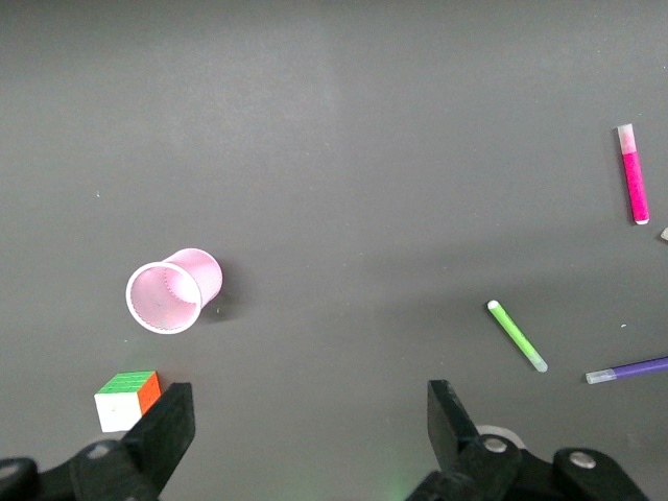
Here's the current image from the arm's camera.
**Is distance camera to the small colour cube near <127, 399> smaller than 14 in? True or false?**
False

**depth from camera for point <591, 359>
(in inches)**
23.0 in

**Depth to point <46, 206>, please. (in inches)**
22.0 in

**dist the small colour cube near <127, 399> to point <19, 306>? (in inches)**
8.8 in

**How far away does point <19, 306> sit from the point where this was shot? (in inches)**
23.3 in

**what is distance of point <297, 370> to the camera
(in inches)**
23.7 in

**Work out how far point <531, 292> is from the camera's viewpoint. (in inches)**
22.2 in

